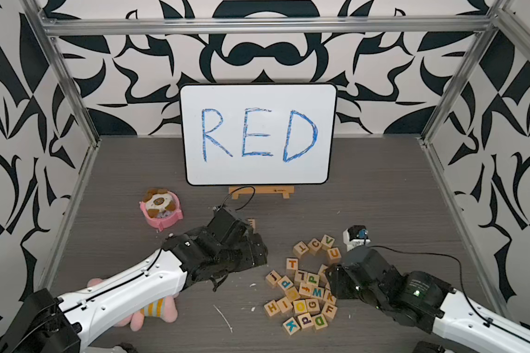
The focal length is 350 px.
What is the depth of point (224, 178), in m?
1.022
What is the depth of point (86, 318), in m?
0.439
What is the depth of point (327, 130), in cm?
97.9
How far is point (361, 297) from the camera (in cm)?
66.6
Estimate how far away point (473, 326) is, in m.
0.499
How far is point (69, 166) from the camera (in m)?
1.131
